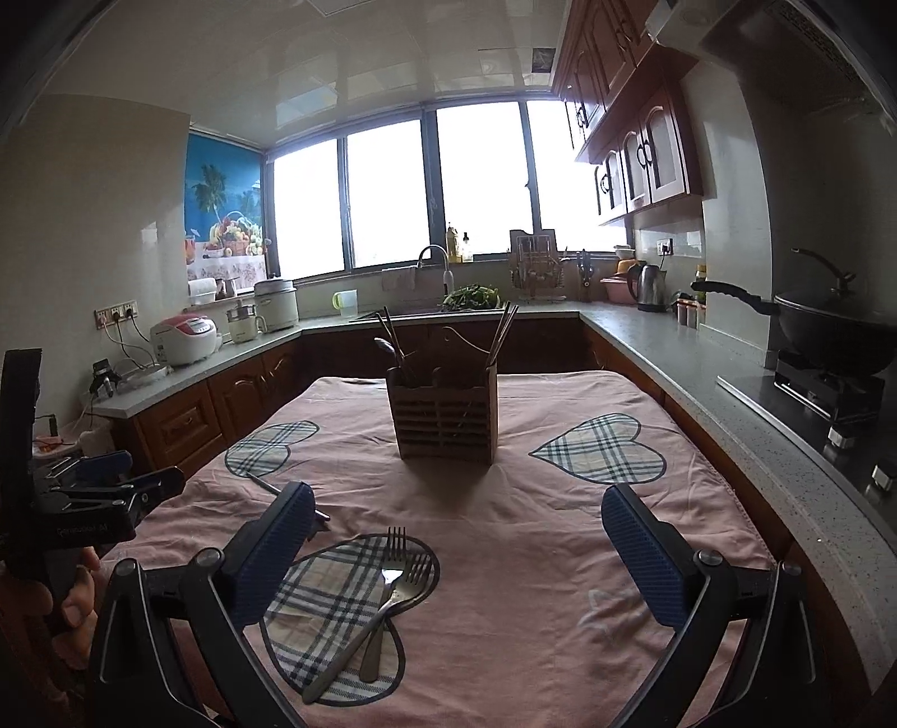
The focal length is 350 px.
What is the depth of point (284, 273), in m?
2.40
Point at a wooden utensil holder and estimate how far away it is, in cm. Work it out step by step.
Pixel: (437, 420)
Opposite edges: (392, 417), (497, 414)
Span in the image = sqrt((497 - 392)^2 + (417 - 414)^2) = 105 px
Physical span ≈ 15.1 cm
Distance from the camera = focal length * physical span / span in the image = 350 * 15.1 / 105 = 50.3 cm
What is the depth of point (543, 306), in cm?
164.6
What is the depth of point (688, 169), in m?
0.72
